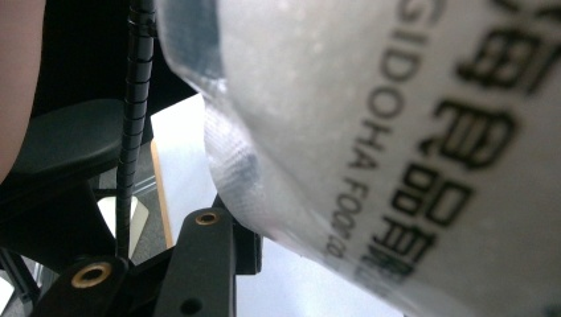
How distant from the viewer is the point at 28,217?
235 millimetres

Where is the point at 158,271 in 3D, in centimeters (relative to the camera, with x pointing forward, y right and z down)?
(7.9, -3.4, 3.1)

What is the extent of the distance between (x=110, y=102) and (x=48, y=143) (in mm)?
63

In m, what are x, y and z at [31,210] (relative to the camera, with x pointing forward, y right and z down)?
(0.232, -0.202, 0.042)

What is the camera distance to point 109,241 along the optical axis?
30.2 cm

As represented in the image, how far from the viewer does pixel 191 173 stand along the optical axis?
29.2 cm

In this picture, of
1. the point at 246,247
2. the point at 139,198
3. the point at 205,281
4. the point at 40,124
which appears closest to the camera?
the point at 205,281

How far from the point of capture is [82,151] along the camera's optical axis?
212mm

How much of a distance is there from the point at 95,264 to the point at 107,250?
28.5 centimetres

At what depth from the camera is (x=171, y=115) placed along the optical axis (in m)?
0.36

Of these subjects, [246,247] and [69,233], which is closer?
[246,247]

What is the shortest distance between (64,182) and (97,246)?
0.12 m

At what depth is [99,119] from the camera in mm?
240

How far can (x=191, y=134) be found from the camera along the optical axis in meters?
0.33

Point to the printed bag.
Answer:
[397,132]

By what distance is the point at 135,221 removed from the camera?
1.15 metres

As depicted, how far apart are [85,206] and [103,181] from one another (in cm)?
128.4

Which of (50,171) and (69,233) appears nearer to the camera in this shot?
(50,171)
